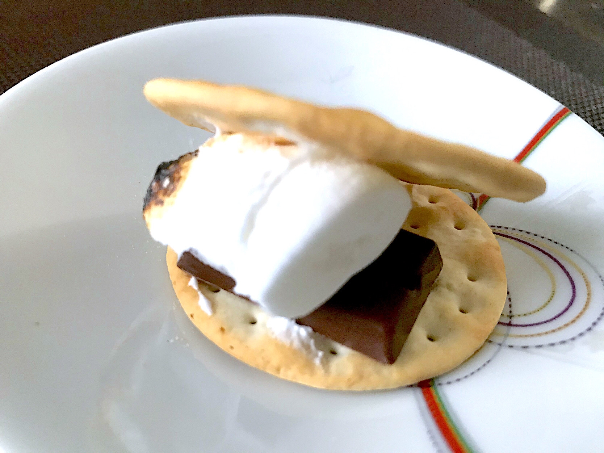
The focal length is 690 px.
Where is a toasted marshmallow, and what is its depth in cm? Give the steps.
Position in the image: (276, 217)
Opposite edges: (145, 199), (397, 232)
Size in pixels = √((397 - 145)² + (232 - 199)²) = 254 px
True size ≈ 4.2 cm
Distance from the camera = focal length × true size / size in pixels = 690 × 4.2 / 254 = 11.4 cm
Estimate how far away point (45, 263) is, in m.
0.133
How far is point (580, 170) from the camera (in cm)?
14.9
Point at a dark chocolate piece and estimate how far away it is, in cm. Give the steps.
Position in the image: (366, 296)
Opposite edges: (183, 269), (427, 294)
Size in pixels = √((427 - 183)² + (294 - 269)²) = 245 px
True size ≈ 4.5 cm
Distance from the camera = focal length × true size / size in pixels = 690 × 4.5 / 245 = 12.7 cm
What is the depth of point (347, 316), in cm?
12.4
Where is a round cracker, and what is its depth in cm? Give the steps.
Position in the image: (346, 136)
Opposite edges: (147, 84), (542, 187)
Size in pixels = √((542 - 147)² + (187 - 84)²) = 408 px
True size ≈ 6.1 cm
Distance from the camera = focal length × true size / size in pixels = 690 × 6.1 / 408 = 10.3 cm
